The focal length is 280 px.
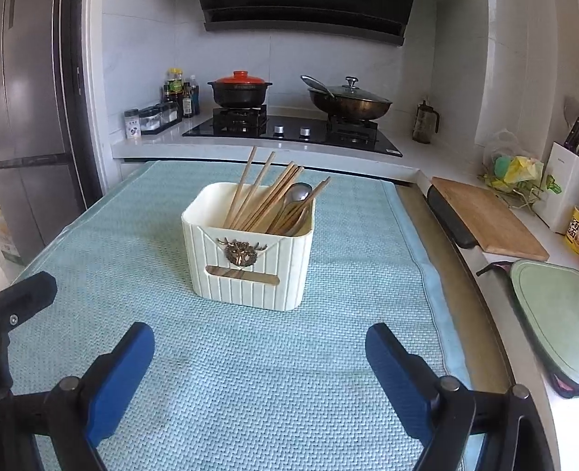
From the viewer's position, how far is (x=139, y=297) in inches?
14.51

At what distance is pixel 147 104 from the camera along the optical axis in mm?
1000

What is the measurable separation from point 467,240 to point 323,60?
41.27 inches

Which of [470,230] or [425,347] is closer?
[425,347]

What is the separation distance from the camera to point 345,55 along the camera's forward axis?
1.092m

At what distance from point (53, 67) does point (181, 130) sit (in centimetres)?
58.4

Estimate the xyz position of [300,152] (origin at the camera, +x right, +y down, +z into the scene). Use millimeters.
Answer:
(36, -240, 795)

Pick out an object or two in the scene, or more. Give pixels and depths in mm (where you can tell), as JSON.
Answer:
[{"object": "cream ribbed utensil box", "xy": [251, 263], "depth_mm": 332}, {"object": "metal spoon", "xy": [297, 196], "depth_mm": 401}, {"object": "pale green mat", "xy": [263, 385], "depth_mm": 285}, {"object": "wooden cutting board", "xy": [488, 219], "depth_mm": 506}, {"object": "green lidded tray", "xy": [566, 316]}]

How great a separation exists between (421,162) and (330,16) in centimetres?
72.3

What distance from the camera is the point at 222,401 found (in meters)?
0.261

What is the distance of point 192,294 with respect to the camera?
1.282ft

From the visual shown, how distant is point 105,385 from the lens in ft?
0.210

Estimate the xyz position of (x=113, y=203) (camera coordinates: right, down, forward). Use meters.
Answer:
(-0.426, -0.081, 0.588)

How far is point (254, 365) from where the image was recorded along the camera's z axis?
1.007 ft

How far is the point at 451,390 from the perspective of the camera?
0.070 metres

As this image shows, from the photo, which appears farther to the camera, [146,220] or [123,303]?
[146,220]

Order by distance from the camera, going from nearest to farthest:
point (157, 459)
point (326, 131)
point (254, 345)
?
point (157, 459)
point (254, 345)
point (326, 131)

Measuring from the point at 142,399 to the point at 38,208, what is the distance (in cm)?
126.1
